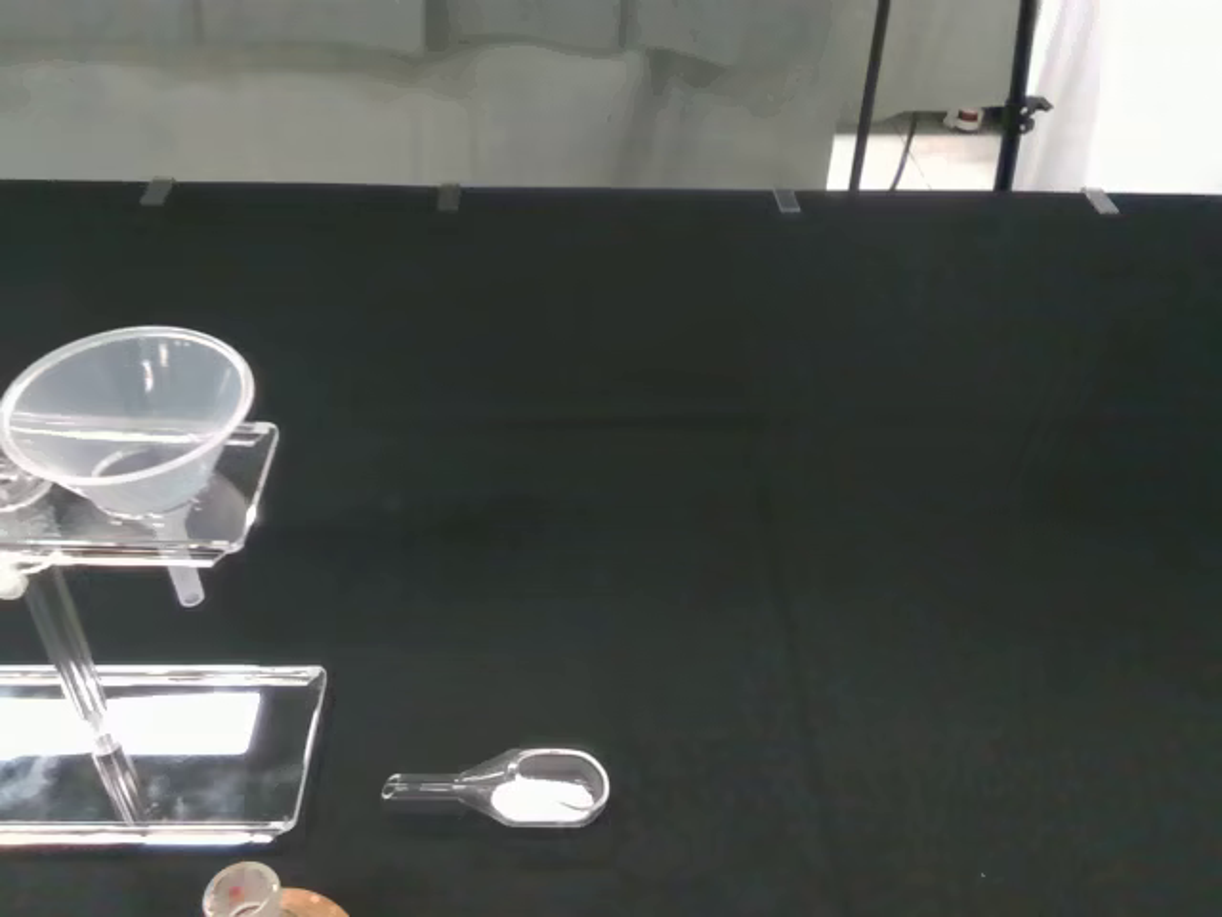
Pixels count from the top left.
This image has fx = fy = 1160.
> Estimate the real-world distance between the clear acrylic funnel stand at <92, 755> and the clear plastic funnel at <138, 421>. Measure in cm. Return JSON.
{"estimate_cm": 19.3}
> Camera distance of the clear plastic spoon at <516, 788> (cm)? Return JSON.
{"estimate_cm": 55.8}
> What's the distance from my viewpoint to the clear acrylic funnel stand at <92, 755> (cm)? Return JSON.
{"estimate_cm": 56.6}
